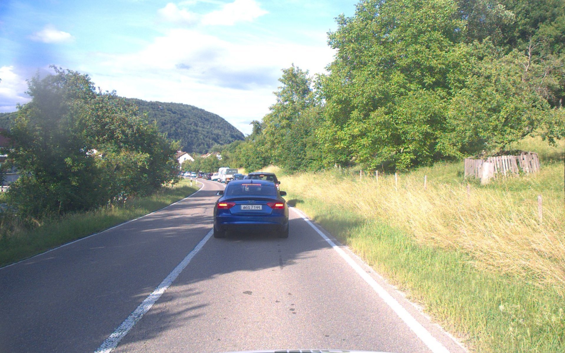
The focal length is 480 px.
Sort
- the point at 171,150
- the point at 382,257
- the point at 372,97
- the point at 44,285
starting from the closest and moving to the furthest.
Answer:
the point at 44,285 → the point at 382,257 → the point at 372,97 → the point at 171,150

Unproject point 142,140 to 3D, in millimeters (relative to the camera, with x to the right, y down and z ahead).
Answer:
(-8743, -1919, 28808)

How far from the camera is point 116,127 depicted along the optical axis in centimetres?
2591

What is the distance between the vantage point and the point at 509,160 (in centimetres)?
1911

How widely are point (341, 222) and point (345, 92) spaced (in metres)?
15.0

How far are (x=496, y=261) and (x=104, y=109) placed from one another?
96.9ft

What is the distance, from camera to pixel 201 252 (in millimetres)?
9322

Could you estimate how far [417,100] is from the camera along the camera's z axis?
26.9 metres

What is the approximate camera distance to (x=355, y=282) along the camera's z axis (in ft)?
22.9

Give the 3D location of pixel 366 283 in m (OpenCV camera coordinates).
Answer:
(1.14, 1.50, 6.82)

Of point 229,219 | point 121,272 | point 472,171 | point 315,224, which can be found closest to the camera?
point 121,272

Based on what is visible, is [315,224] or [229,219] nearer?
[229,219]

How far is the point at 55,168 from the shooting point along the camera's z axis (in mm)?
16739

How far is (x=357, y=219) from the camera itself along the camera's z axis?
45.4 ft

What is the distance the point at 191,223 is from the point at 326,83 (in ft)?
53.9

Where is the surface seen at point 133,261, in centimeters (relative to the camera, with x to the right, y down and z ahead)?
(-269, 146, 831)

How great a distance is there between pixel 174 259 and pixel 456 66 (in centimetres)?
2402

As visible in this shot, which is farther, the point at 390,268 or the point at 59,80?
the point at 59,80

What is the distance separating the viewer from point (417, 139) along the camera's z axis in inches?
1063

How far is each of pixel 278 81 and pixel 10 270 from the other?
56.5 meters

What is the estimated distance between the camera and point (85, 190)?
57.3 feet

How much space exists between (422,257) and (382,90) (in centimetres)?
1921

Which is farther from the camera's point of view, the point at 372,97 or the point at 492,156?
the point at 372,97
